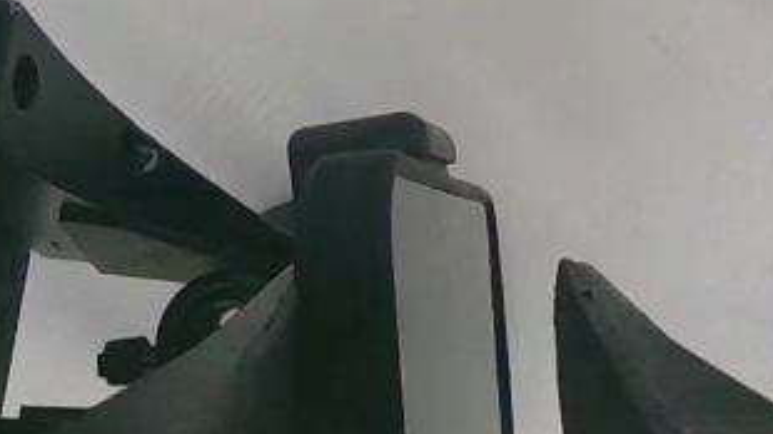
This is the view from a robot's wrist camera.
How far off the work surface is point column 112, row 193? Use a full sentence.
Measured up from the work surface, point column 112, row 193 is at 0.197 m.
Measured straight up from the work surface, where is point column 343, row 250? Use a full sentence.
Relative to the work surface, the height of point column 343, row 250 is 0.230 m.
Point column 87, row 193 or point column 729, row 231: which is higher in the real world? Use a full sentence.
Of point column 87, row 193 and point column 729, row 231, point column 87, row 193 is higher.
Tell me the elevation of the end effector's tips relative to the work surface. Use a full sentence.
The tool tip's height over the work surface is 0.204 m.
